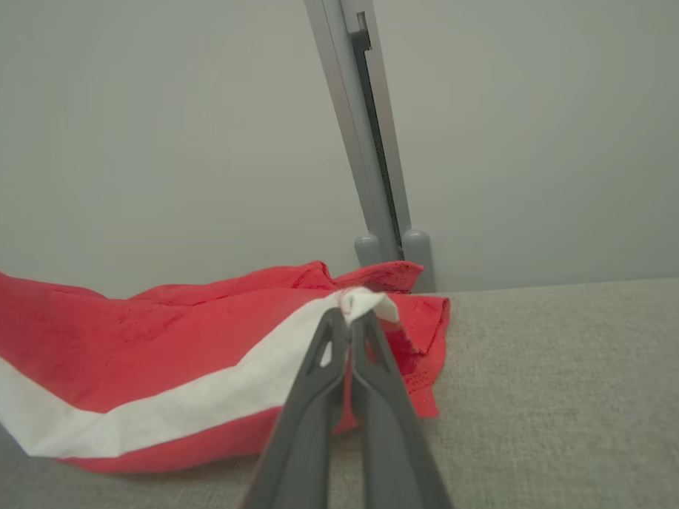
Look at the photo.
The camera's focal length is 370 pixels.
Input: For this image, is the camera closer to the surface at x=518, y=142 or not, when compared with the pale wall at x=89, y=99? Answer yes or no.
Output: Yes.
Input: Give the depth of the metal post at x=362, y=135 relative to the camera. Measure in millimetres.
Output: Around 479 mm.
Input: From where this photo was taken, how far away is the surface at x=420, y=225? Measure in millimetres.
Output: Around 531 mm.
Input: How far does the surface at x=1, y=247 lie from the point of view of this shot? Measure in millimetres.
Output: Around 793 mm.
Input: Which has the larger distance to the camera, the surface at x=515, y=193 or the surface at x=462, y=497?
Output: The surface at x=515, y=193.
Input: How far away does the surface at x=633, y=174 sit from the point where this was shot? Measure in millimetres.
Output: Around 421 mm.
